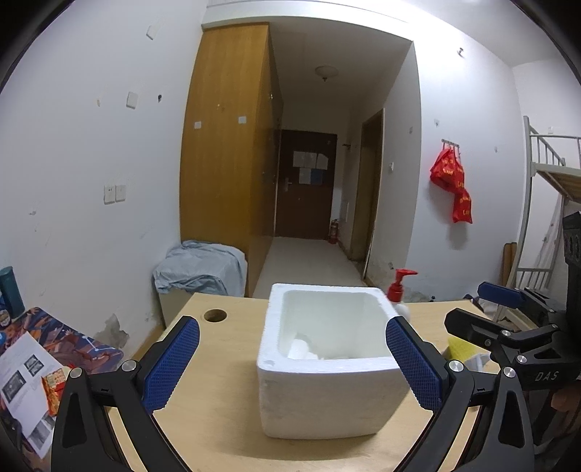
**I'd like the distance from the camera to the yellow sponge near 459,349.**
Approx. 0.33 metres.

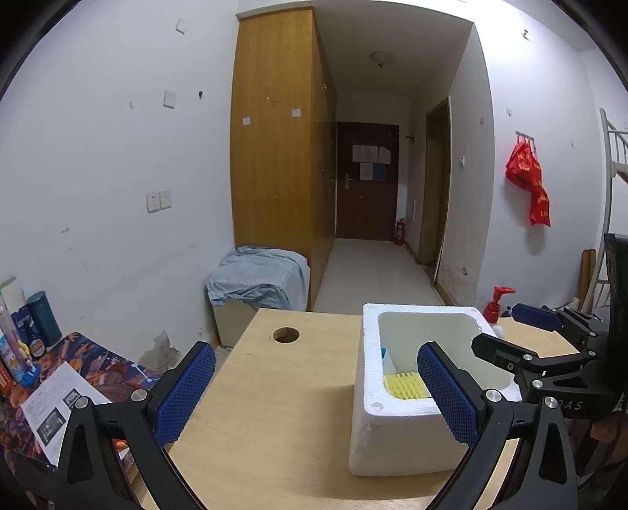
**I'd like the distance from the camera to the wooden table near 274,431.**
Approx. 0.29 metres.

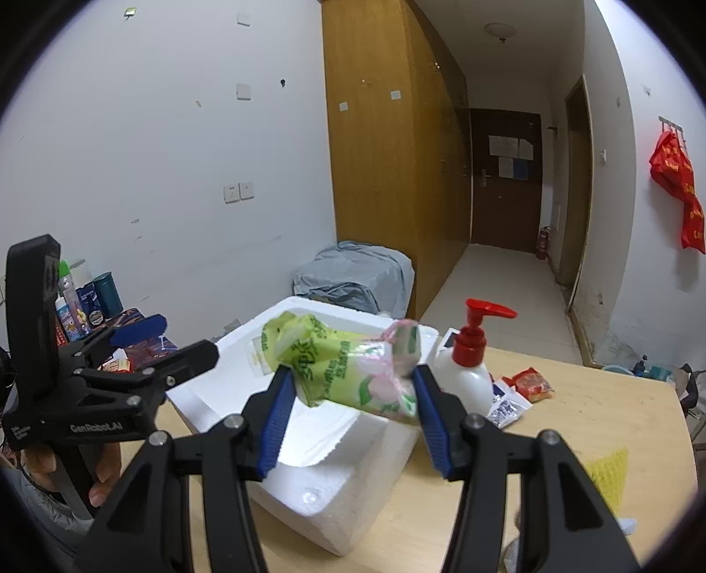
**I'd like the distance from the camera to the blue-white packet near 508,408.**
Approx. 0.29 metres.

